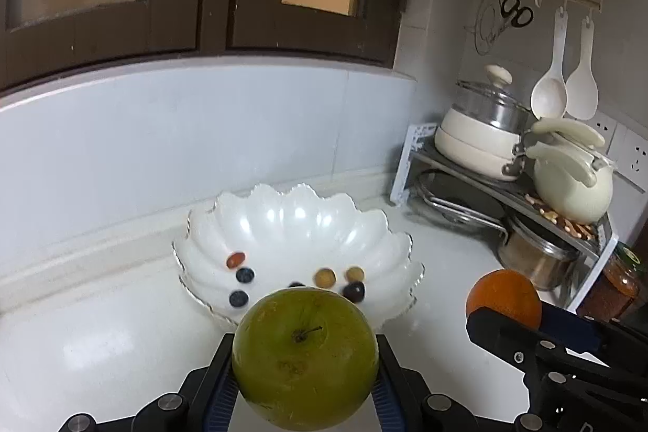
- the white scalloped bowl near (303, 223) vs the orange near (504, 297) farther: The white scalloped bowl.
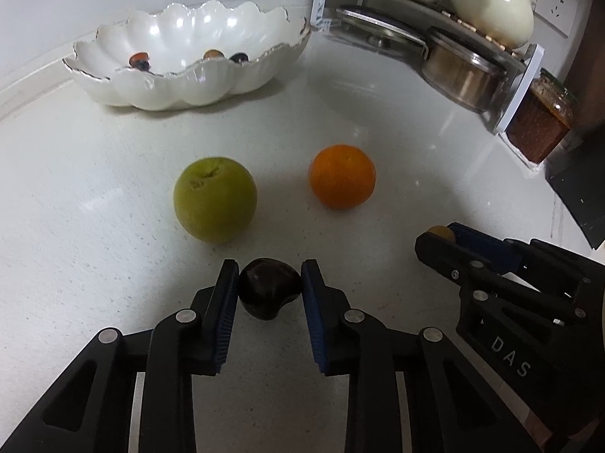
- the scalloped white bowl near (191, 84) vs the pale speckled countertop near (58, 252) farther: The scalloped white bowl.
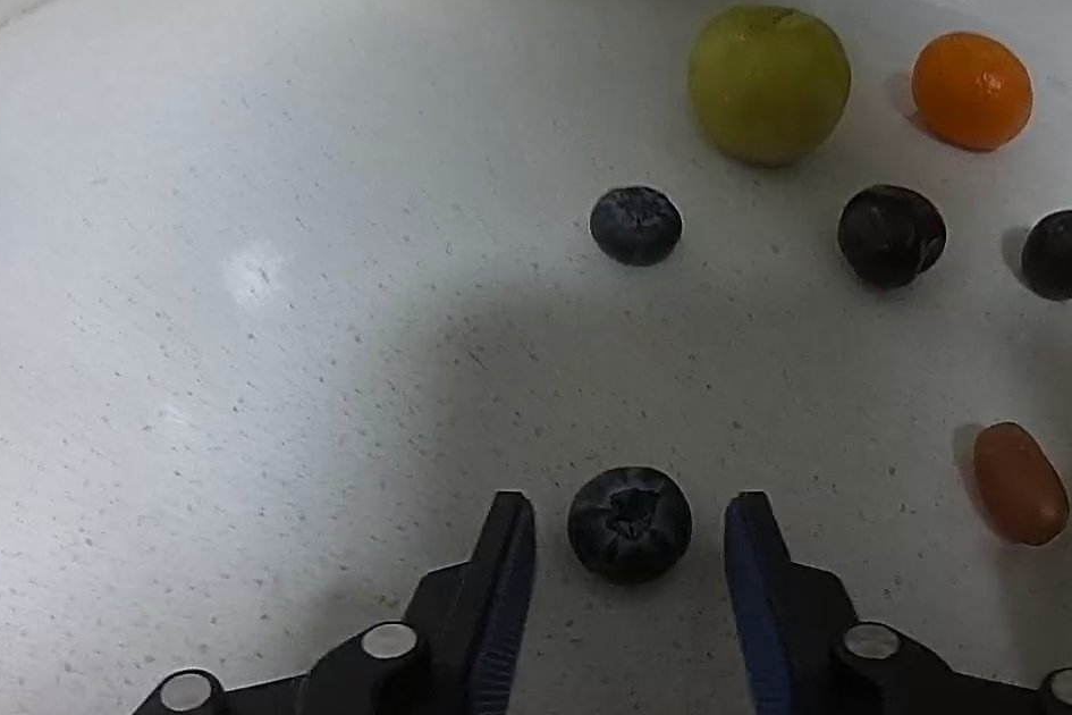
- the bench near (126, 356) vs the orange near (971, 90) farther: The orange.
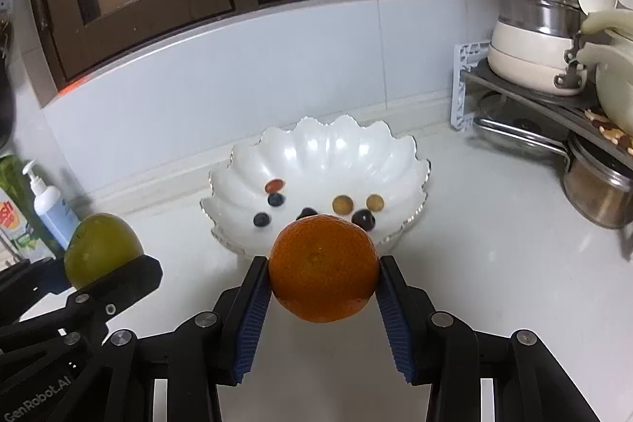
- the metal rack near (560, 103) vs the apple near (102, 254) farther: The metal rack.
